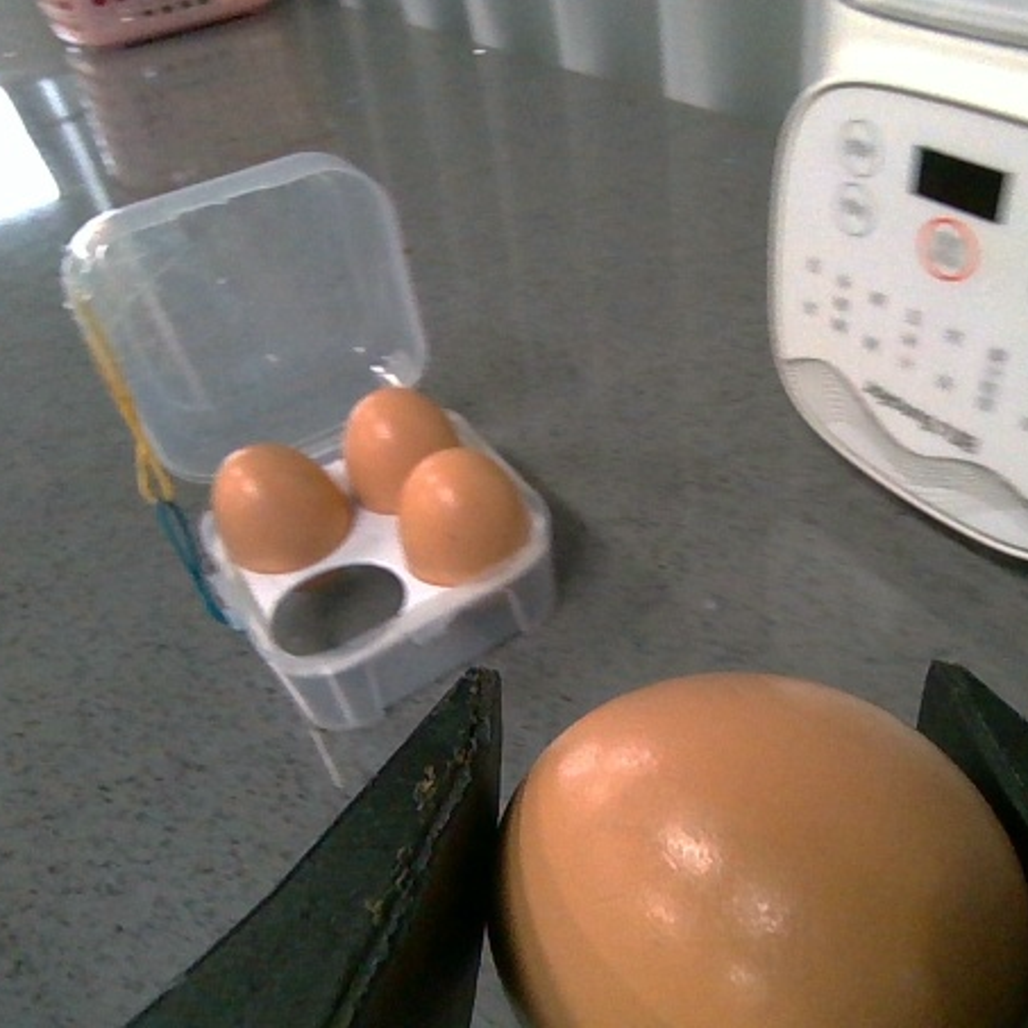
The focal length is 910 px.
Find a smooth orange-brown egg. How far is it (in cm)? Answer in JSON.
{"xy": [740, 847], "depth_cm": 7.0}
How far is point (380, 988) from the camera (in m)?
0.063
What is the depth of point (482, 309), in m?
0.492
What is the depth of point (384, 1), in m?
1.052
